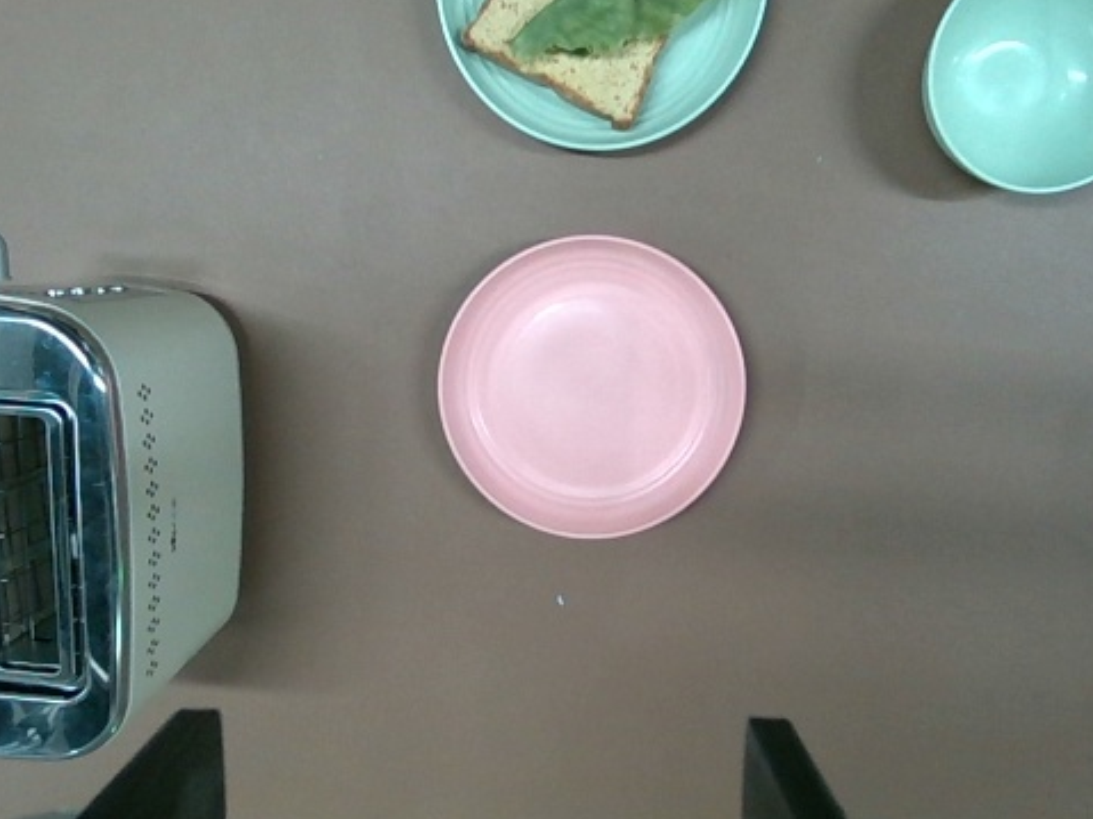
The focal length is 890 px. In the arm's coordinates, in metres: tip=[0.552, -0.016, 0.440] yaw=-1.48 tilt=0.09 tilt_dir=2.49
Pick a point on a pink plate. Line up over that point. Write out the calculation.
Pink plate: at (589, 388)
Spot straight below the gripper: (567, 421)
Offset right in the picture ~ 0.015 m
Offset up in the picture ~ 0.023 m
Picture right, in the arm's axes = (cos(yaw), sin(yaw)) = (cos(-1.48), sin(-1.48)) = (0.091, -0.996)
Picture up, in the arm's axes = (-sin(yaw), cos(yaw)) = (0.996, 0.091)
Move = offset right * picture right + offset up * picture up = 0.015 * (0.091, -0.996) + 0.023 * (0.996, 0.091) = (0.024, -0.013) m
New position = tip + move = (0.552, -0.016) + (0.024, -0.013) = (0.576, -0.029) m
Length of the move = sqrt(0.024**2 + (-0.013)**2) = 0.027 m
Lined up before the move (within 0.02 m)? 0.027 >= 0.02, so no
